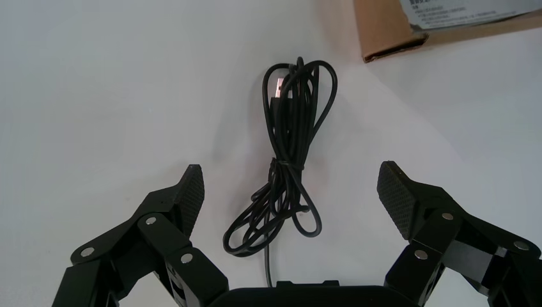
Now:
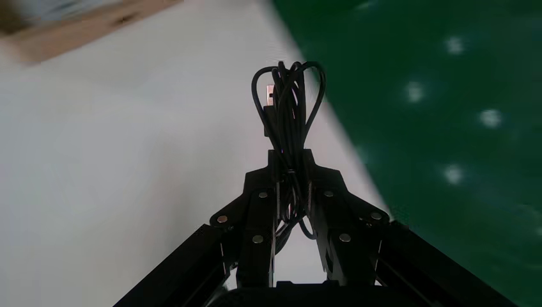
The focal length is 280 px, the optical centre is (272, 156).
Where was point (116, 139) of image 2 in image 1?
hidden
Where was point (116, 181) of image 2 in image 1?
[378, 222]
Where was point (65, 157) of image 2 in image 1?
[346, 178]
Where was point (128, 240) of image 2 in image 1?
hidden
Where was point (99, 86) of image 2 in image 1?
[406, 104]
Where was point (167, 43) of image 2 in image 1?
[486, 72]
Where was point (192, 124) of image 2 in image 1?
[470, 179]
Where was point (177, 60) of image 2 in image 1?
[487, 96]
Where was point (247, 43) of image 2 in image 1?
out of view
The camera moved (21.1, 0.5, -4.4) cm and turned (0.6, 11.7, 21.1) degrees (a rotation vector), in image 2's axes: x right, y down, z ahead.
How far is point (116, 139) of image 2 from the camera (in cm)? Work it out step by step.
Match in image 1: hidden, so can't triangulate
Depth by eye ≈ 28.2 cm
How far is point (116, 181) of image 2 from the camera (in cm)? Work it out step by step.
Match in image 1: (378, 222)
Lens distortion: small
Without the rotation = (378, 222) rotated by (-0.6, -11.7, -21.1) degrees = (334, 191)
Disparity in x = 334 − 116 = 218 px
Pixels from centre = 334 − 272 = 62 px
Depth = (focal length × move right − pixels from centre × move ahead) / disparity = (280 × 21.1 − 62 × (-4.4)) / 218 = (5908 − (-272.8)) / 218 = 6180.8 / 218 = 28.4 cm
